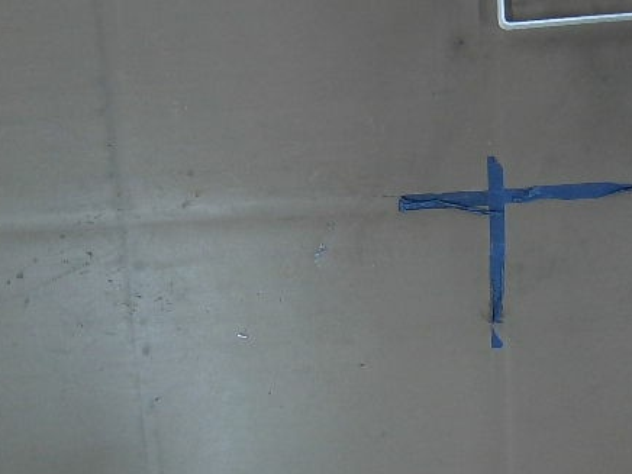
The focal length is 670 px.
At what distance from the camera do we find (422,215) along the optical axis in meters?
0.445

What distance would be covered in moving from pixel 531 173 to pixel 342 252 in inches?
5.26

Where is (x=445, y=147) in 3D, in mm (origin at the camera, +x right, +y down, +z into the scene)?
(84, -58, 439)

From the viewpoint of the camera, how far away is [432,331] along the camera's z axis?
0.453 metres

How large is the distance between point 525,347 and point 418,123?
16.6 centimetres

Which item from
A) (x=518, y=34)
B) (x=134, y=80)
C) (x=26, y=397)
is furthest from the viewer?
(x=26, y=397)

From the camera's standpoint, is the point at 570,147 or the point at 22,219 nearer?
the point at 570,147

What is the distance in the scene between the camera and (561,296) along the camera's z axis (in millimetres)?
442

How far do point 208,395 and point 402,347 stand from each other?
141 mm

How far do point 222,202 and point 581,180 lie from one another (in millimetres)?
236

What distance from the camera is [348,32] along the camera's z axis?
0.437 meters

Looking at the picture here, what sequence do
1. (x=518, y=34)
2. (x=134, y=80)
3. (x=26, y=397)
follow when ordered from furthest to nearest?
(x=26, y=397)
(x=134, y=80)
(x=518, y=34)

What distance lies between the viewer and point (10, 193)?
1.547ft

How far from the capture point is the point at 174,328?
47.1 centimetres

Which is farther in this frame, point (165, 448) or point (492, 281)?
point (165, 448)

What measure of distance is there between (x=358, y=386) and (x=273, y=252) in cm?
11.0

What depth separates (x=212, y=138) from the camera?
17.85 inches

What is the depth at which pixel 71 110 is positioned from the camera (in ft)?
1.512

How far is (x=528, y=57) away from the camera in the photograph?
42.7 centimetres

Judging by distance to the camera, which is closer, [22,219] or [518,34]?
[518,34]

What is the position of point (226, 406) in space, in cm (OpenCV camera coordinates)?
(-6.3, 12.0, 47.3)

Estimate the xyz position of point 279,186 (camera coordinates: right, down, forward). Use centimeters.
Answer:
(-2.4, -3.4, 45.2)

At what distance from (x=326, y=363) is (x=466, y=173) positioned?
0.522 ft
